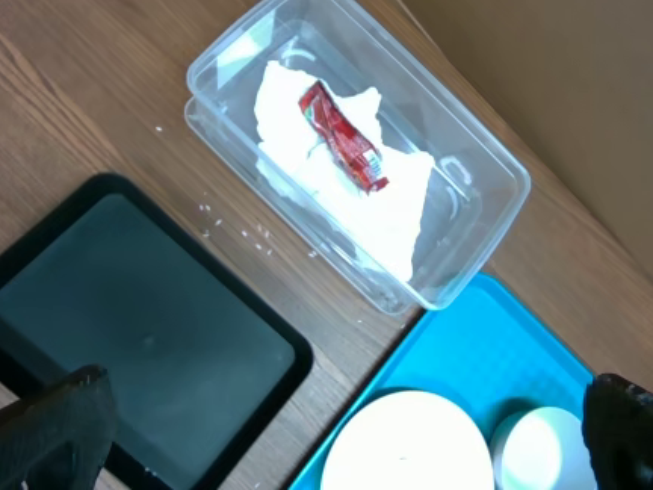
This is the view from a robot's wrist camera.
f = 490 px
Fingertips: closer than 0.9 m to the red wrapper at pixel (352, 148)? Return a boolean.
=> True
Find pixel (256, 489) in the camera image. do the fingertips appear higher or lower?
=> Higher
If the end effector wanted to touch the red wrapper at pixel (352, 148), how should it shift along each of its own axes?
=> Left 0.001 m, then down 0.094 m, then forward 0.438 m
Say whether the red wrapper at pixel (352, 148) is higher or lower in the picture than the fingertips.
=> Higher
